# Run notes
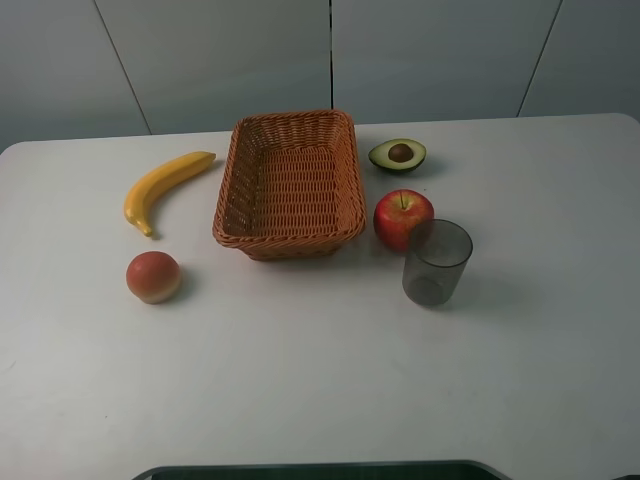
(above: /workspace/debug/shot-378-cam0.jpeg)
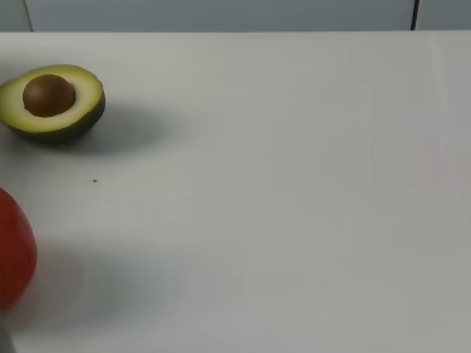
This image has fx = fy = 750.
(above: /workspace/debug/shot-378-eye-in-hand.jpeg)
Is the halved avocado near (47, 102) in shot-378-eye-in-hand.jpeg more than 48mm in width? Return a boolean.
True
